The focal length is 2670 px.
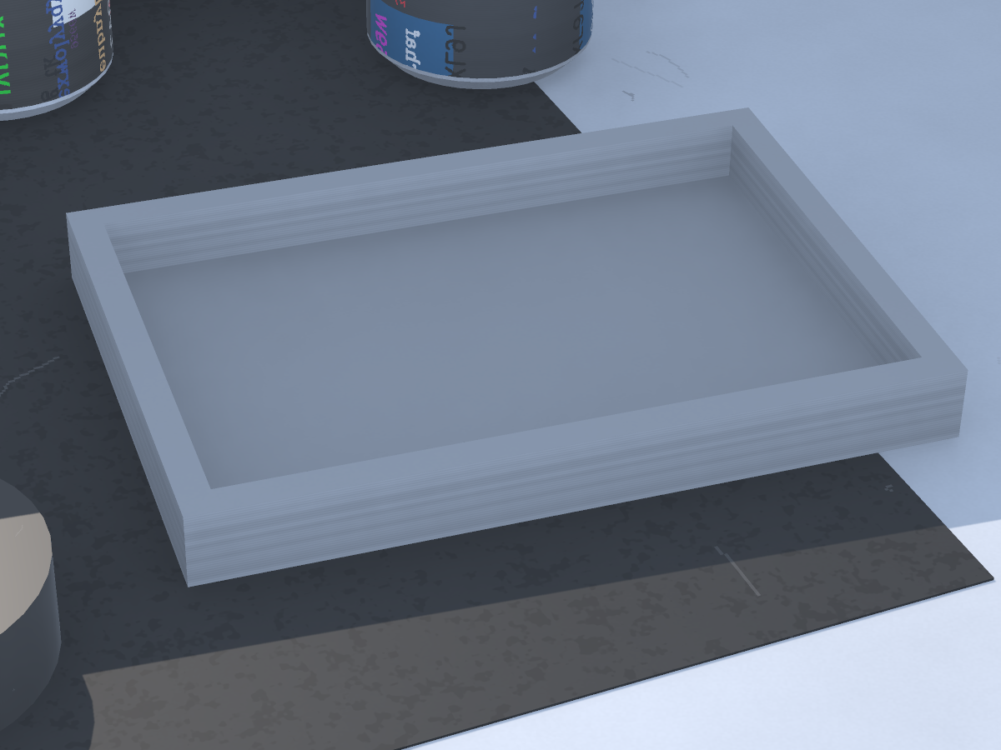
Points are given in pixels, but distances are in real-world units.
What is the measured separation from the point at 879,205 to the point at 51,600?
0.716ft

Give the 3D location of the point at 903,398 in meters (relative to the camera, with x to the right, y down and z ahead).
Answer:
(0.075, 0.004, 0.494)

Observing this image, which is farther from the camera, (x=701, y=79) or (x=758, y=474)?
(x=701, y=79)

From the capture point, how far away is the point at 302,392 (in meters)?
0.51

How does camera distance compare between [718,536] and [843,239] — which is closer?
[718,536]

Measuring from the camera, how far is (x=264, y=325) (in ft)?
1.73

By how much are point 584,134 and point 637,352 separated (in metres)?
0.07

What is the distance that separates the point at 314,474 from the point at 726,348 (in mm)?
97

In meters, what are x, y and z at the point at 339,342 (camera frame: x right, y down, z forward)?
(-0.032, -0.006, 0.521)

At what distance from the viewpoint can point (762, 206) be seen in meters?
0.56

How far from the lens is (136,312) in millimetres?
507

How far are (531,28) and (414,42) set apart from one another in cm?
2.7

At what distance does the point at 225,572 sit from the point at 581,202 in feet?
0.46

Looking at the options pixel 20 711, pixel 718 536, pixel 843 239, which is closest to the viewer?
pixel 20 711

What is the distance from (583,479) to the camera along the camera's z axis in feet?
1.57

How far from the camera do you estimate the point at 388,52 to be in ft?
2.02

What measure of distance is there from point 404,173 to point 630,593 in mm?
125

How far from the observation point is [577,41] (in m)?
0.61

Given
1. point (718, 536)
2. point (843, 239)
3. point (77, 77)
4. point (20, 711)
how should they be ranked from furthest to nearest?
point (77, 77) > point (843, 239) > point (718, 536) > point (20, 711)

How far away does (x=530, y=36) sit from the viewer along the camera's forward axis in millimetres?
603

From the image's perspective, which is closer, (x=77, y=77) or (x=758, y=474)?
(x=758, y=474)

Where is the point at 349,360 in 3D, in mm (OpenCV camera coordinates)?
(-29, -3, 516)

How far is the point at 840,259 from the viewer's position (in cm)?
52.7
